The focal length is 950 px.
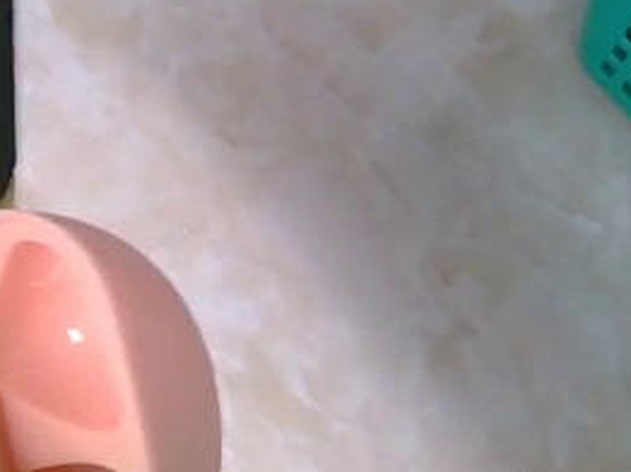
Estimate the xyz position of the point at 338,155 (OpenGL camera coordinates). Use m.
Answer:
(0.008, 0.029, -0.332)

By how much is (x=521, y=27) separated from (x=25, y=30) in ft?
0.614

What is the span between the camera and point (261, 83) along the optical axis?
33.8 cm

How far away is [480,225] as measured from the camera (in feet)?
1.089

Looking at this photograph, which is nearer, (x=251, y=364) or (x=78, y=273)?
(x=78, y=273)

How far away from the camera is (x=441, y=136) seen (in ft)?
1.125

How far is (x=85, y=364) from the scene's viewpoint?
0.086 meters

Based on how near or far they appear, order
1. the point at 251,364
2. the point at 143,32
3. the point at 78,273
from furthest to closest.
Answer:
the point at 143,32, the point at 251,364, the point at 78,273

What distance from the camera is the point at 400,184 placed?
0.332 m

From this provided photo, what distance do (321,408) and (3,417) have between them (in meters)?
0.213

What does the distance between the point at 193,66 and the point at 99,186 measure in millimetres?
57

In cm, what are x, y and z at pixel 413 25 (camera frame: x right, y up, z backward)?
(3.8, 8.1, -35.9)

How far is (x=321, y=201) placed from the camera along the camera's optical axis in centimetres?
32.5

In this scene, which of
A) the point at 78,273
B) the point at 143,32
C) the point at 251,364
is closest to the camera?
the point at 78,273

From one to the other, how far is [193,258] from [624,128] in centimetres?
17.2

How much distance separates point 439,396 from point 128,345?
0.232m

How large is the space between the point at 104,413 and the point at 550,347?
25.4 cm

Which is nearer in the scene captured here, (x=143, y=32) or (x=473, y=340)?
(x=473, y=340)

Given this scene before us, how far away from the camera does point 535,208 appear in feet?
1.110

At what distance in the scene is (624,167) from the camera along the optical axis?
35.2cm

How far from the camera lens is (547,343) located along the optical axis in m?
0.320

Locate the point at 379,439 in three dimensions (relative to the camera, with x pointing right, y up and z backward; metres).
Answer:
(0.020, -0.062, -0.297)
